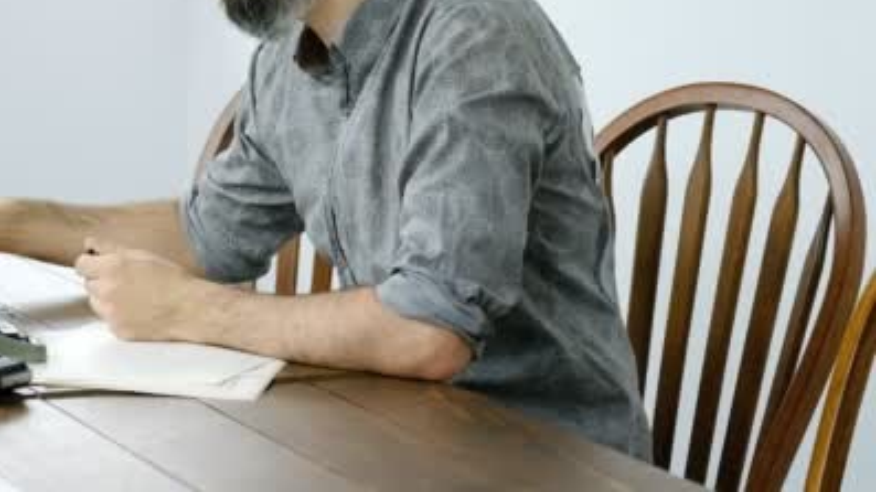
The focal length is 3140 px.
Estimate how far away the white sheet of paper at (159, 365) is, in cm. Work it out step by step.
Edges: (46, 353), (282, 369)
Real span ≈ 19.9 cm
Span in pixels = √((282 - 46)² + (369 - 353)²) = 237 px
Depth = focal length × real span / span in pixels = 3140 × 19.9 / 237 = 263.7 cm
